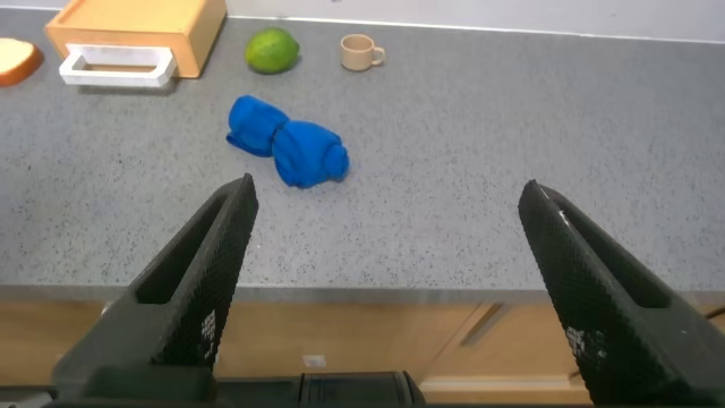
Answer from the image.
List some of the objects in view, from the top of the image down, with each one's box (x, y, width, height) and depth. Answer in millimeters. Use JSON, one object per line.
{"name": "wooden box", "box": [45, 0, 182, 78], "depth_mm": 534}
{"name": "green lime", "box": [245, 27, 54, 47], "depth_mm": 564}
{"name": "beige mug", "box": [340, 34, 45, 37], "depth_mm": 590}
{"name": "blue cloth", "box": [227, 95, 122, 93], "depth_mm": 440}

